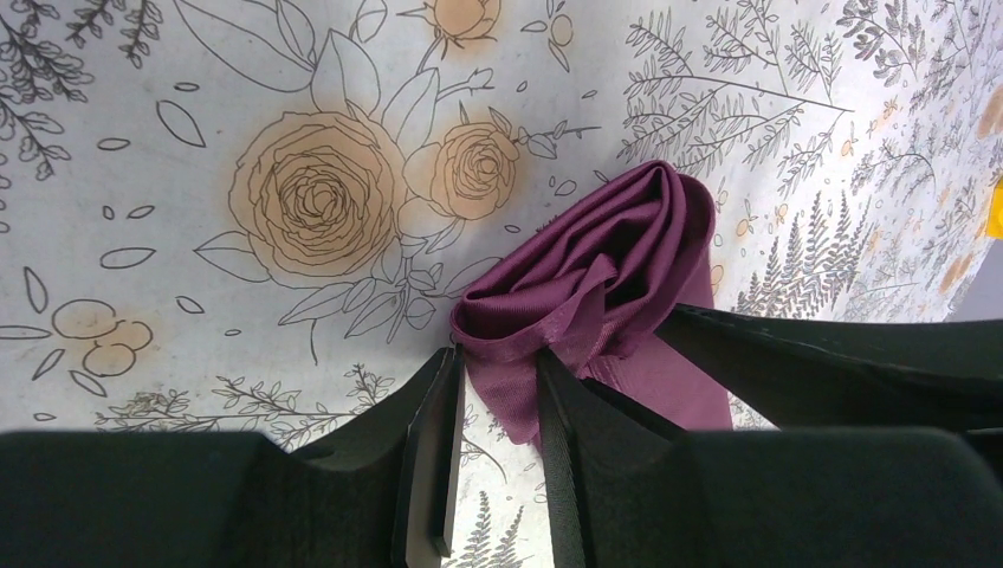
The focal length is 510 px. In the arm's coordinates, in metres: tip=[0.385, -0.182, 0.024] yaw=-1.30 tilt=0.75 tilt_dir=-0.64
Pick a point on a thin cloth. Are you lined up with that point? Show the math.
Thin cloth: at (580, 295)
Going straight down, the gripper lands at: (496, 353)
Error right in the image ~ 0.018 m
Error up in the image ~ 0.020 m
Image right, in the arm's axes = (cos(yaw), sin(yaw)) = (cos(-1.30), sin(-1.30)) = (0.267, -0.964)
Image up, in the arm's axes = (-sin(yaw), cos(yaw)) = (0.964, 0.267)
Move = error right * image right + error up * image up = 0.018 * (0.267, -0.964) + 0.020 * (0.964, 0.267) = (0.024, -0.012) m
Target = tip + move = (0.385, -0.182) + (0.024, -0.012) = (0.409, -0.194) m
Distance to move = sqrt(0.024**2 + (-0.012)**2) = 0.027 m
Lined up (within 0.02 m)? 0.027 >= 0.02, so no
